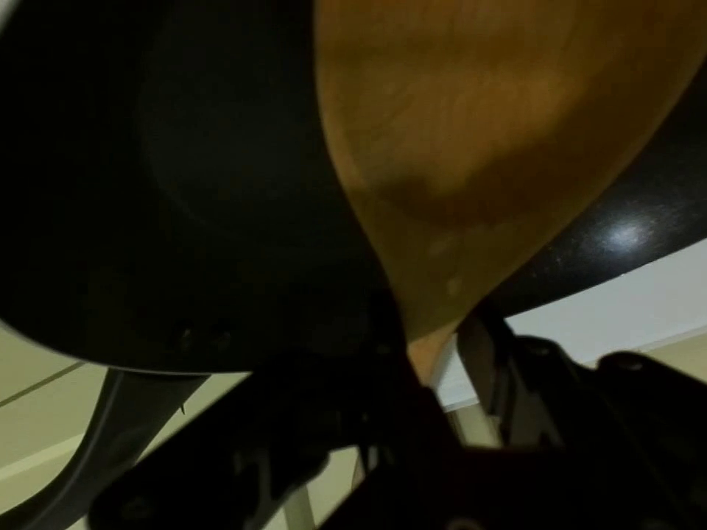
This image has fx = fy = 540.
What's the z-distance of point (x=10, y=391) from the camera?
Looks like 78.4 centimeters.
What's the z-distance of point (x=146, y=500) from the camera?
Looks like 8.0 centimeters.
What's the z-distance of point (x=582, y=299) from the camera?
Looks like 29.9 centimeters.
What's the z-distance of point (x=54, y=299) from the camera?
Looks like 13.4 centimeters.
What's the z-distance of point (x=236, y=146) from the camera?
Looks like 16.1 centimeters.
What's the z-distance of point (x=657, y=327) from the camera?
Looks like 30.6 centimeters.
